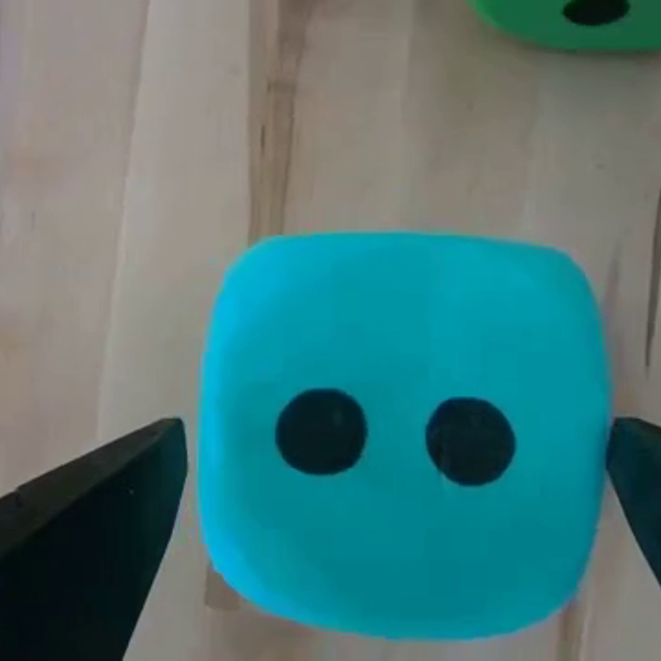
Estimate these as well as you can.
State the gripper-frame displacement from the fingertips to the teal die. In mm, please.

left: 0mm, then down: 2mm, then back: 3mm

